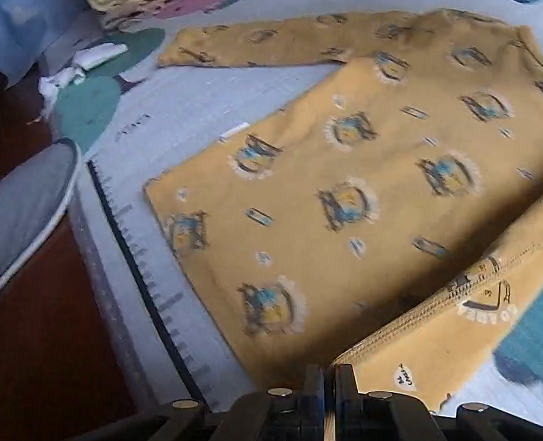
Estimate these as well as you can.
> How much more distant from the viewpoint is the surface at (153,7) than the yellow long-sleeved shirt @ (362,180)? A rough figure will do.
31 cm
> How much more distant from the viewpoint is the surface at (4,234) than the surface at (354,304)? A rough figure will do.
12 cm
> How much more distant from the viewpoint is the surface at (200,23) than the surface at (440,227)? A rough figure will do.
28 cm
> How much more distant from the viewpoint is the surface at (236,181) than the surface at (515,280)? A rough figure will do.
13 cm
